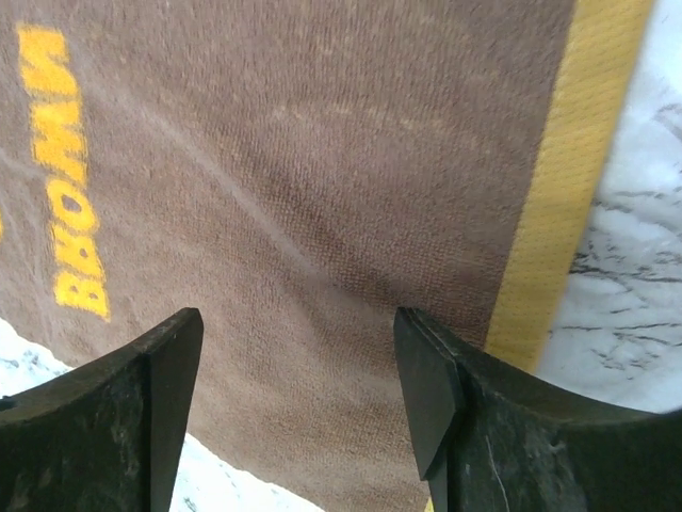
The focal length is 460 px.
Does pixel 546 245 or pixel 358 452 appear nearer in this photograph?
pixel 546 245

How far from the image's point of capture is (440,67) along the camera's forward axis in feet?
0.402

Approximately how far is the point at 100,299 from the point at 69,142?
8.3cm

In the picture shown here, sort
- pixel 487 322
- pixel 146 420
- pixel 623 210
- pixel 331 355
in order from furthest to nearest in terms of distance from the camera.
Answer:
pixel 331 355, pixel 487 322, pixel 623 210, pixel 146 420

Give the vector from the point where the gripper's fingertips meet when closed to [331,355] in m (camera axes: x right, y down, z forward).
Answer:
(0.010, 0.019, 0.027)

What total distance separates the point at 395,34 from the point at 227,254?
10.3 centimetres

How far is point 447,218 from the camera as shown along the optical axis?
0.136 m

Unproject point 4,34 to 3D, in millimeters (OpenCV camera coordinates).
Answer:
(-151, -99, 199)

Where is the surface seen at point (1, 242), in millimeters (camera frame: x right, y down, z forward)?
(-206, -8, 268)

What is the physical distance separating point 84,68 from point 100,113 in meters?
0.018

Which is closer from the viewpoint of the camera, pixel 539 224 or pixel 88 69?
pixel 539 224

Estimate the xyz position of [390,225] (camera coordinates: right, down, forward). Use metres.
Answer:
(0.015, -0.009, 0.145)

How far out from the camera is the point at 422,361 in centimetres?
11.5

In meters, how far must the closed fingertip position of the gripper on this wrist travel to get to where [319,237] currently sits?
0.029

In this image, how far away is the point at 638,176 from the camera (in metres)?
0.113

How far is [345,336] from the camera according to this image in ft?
0.556

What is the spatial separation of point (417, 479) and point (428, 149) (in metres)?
0.126

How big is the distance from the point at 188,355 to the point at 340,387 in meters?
0.071

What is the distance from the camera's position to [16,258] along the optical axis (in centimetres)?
26.7

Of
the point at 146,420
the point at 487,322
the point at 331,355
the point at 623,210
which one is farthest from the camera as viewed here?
the point at 331,355

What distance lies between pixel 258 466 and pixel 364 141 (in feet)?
0.560

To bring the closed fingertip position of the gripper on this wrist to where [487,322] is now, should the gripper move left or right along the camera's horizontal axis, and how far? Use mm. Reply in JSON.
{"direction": "right", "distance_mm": 58}

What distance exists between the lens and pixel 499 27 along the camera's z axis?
4.46 inches

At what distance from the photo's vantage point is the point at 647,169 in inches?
4.39

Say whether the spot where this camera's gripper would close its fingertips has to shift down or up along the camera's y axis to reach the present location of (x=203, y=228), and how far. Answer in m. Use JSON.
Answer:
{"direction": "up", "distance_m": 0.030}

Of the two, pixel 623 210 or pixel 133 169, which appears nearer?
pixel 623 210

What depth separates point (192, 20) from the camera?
0.500ft
